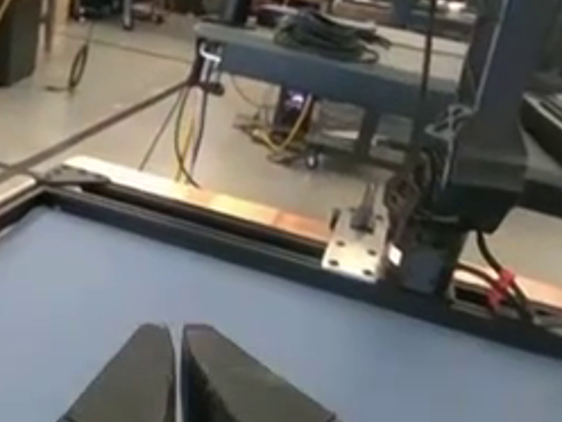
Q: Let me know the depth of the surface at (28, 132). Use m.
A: 3.601 metres
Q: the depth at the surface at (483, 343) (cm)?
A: 66.6 centimetres
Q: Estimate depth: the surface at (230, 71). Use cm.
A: 113.9 centimetres
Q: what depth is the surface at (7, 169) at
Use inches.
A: 122.0 inches
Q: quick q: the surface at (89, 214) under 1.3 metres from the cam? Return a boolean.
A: True
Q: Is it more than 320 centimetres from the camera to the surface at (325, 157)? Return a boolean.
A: True
